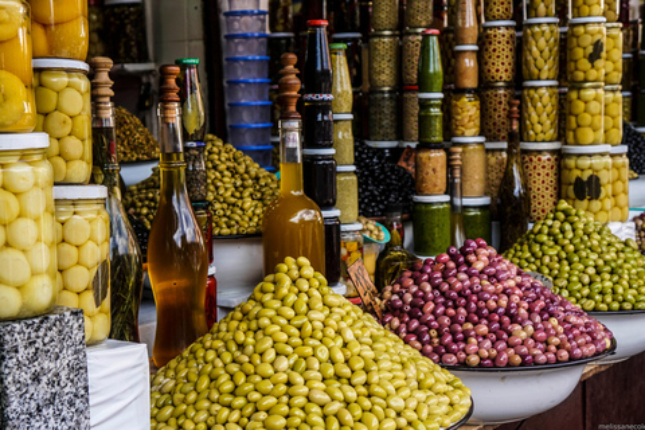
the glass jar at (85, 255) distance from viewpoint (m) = 1.31
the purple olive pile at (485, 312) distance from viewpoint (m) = 1.83
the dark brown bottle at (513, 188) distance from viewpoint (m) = 2.56
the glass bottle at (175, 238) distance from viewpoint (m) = 1.69
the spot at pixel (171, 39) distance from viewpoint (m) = 3.37
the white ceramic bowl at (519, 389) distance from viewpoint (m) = 1.77
